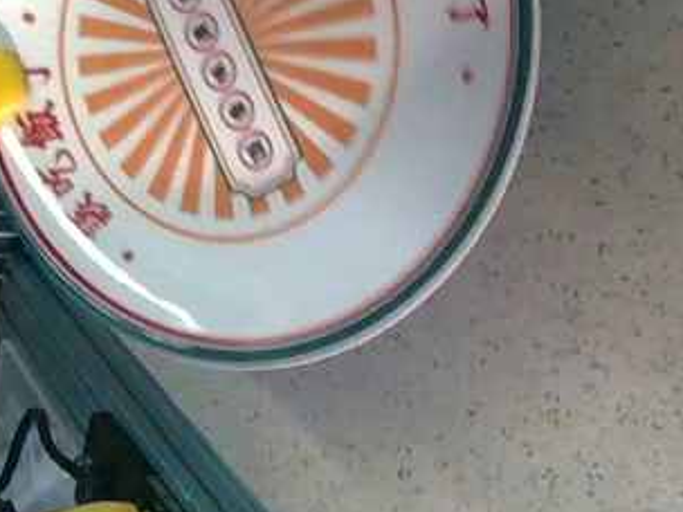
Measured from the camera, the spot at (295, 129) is 0.249m away.
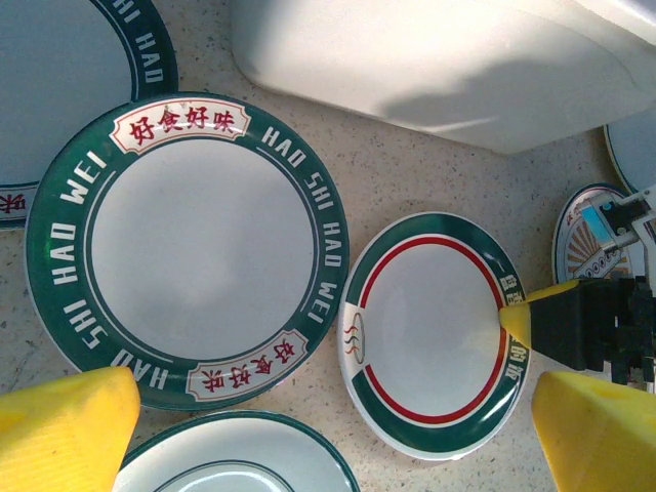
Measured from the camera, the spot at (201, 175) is 0.245m away.
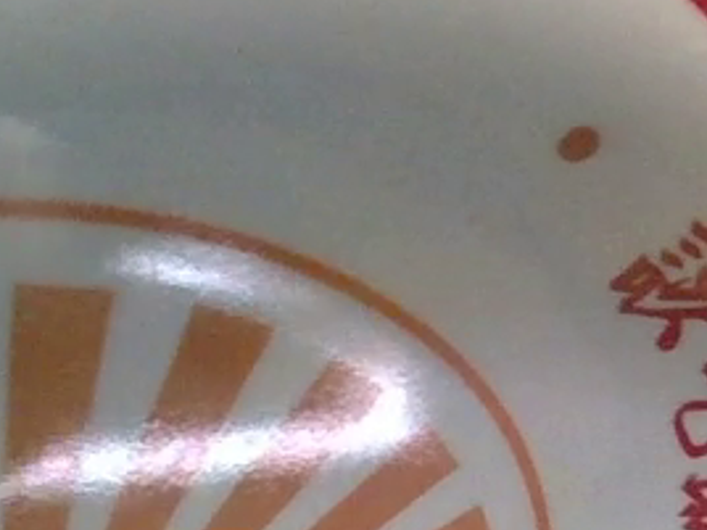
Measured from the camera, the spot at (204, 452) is 0.083m away.
